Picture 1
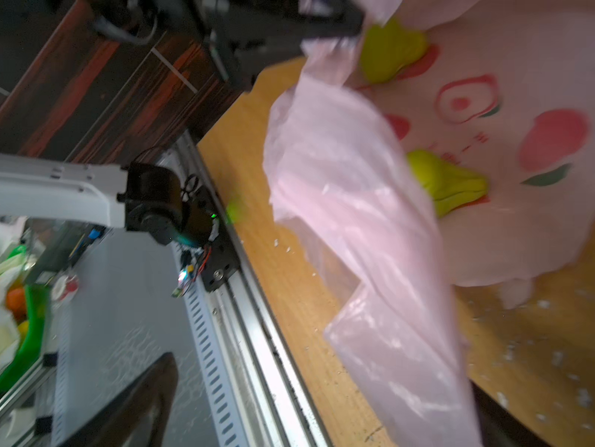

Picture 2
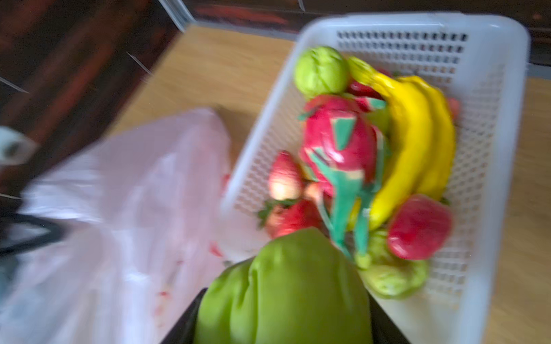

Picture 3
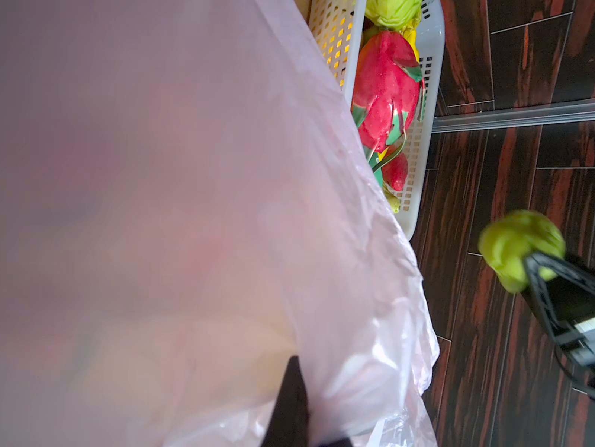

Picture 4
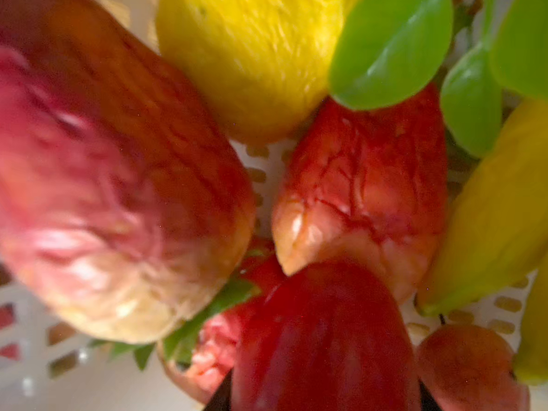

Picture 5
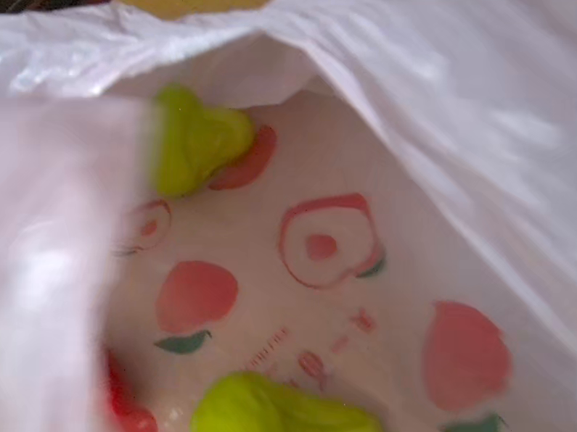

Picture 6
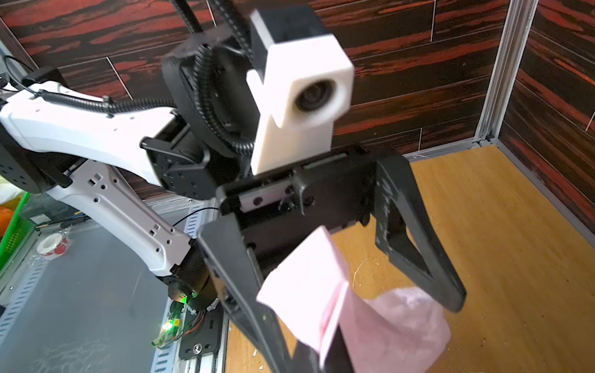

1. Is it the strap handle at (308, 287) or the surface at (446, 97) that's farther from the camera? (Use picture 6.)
It's the surface at (446, 97).
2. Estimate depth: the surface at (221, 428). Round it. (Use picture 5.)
I'd estimate 22cm.
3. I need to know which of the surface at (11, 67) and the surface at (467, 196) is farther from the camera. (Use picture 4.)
I think the surface at (467, 196).
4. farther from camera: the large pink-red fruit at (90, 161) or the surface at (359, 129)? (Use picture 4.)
I think the surface at (359, 129).
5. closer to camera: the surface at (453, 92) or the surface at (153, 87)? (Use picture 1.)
The closer one is the surface at (453, 92).
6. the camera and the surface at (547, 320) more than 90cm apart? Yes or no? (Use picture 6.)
No.
